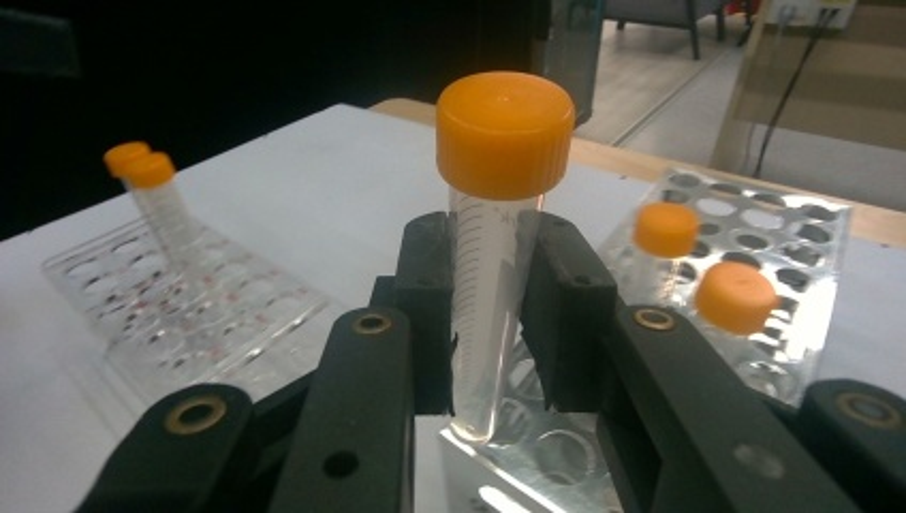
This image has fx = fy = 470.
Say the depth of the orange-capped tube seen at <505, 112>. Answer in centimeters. 6.2cm
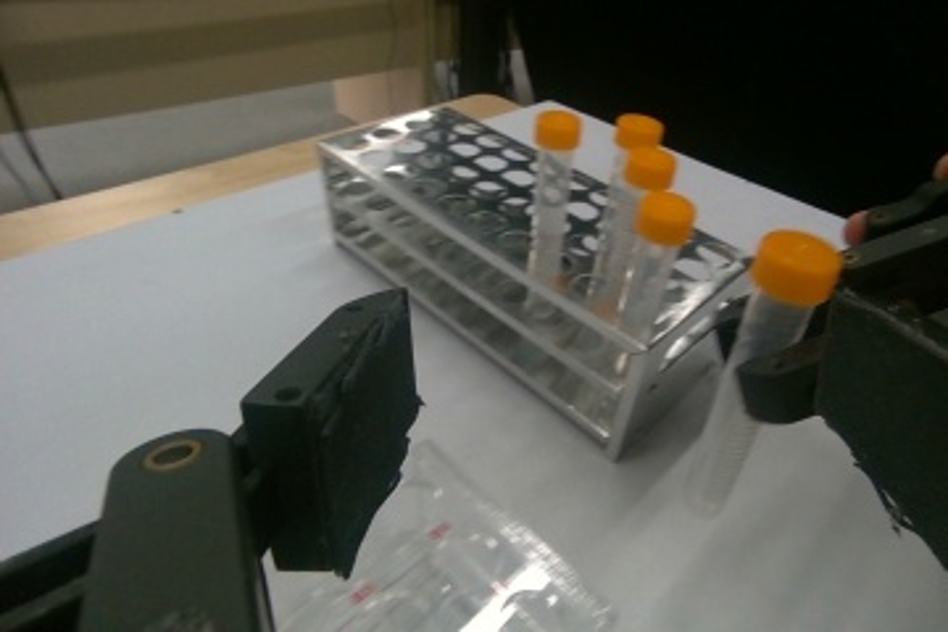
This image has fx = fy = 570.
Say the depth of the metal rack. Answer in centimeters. 31.9cm
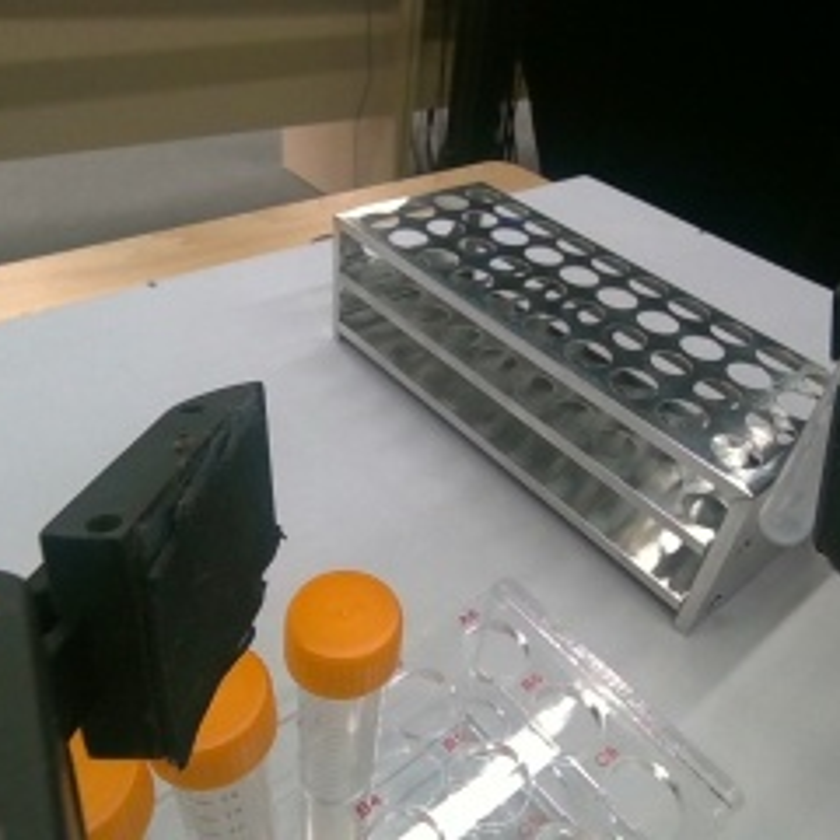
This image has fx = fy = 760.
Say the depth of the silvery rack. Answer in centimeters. 28.0cm
